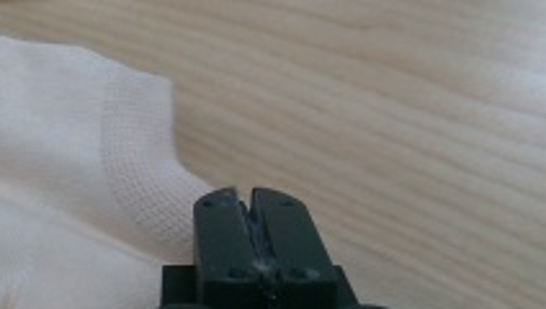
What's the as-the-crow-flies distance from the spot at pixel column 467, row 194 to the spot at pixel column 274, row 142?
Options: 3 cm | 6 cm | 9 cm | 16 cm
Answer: 6 cm
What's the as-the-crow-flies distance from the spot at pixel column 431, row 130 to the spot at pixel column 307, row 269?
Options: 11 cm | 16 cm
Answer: 11 cm
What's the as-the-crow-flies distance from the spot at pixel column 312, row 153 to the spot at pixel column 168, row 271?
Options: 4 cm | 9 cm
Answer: 9 cm
